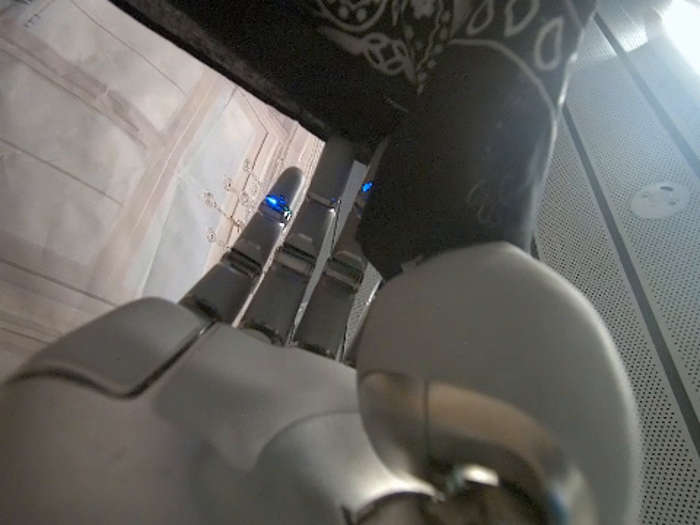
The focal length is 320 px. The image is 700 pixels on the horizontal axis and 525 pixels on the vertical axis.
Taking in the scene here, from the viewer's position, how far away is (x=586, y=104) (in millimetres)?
1303

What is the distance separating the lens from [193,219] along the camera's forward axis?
1.458 feet

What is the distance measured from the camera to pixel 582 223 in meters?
1.08

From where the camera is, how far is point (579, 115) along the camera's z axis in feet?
4.25

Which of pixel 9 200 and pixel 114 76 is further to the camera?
pixel 114 76

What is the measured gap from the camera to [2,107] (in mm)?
302

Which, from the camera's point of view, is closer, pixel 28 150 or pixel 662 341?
pixel 28 150

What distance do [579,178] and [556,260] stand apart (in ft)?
0.96

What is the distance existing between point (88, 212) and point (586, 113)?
5.088 ft

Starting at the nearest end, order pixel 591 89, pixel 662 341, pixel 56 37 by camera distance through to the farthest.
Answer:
pixel 56 37 < pixel 662 341 < pixel 591 89

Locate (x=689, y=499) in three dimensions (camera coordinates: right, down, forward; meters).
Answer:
(0.648, 0.424, 0.674)

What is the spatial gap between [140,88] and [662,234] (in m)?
1.22

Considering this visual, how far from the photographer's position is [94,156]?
34.7 centimetres

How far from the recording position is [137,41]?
1.389 feet

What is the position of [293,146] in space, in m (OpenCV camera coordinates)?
(-0.122, -0.226, 0.686)

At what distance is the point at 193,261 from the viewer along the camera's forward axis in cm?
42.9

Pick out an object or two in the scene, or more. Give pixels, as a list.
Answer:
- bandana (476, 101)

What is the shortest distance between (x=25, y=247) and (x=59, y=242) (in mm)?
26
